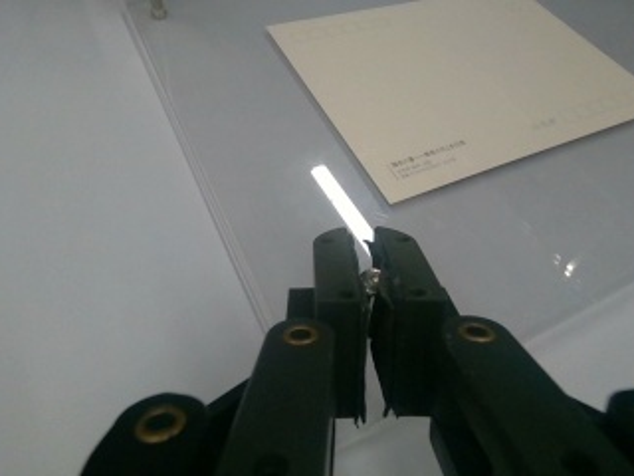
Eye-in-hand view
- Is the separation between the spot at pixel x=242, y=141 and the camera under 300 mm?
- yes
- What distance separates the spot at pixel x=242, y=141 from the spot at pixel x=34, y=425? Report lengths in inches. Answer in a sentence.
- As the crow flies, the spot at pixel x=242, y=141 to the spot at pixel x=34, y=425 is 5.0 in.
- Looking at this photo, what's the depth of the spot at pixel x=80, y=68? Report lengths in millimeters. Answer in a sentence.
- The range from the camera to the spot at pixel x=80, y=68 is 202 mm.
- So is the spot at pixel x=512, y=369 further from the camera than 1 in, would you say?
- yes
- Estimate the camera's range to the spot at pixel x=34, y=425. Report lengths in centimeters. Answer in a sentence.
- The spot at pixel x=34, y=425 is at a depth of 12.0 cm.
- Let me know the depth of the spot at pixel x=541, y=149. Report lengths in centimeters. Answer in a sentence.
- Looking through the camera, the spot at pixel x=541, y=149 is about 21.0 cm away.
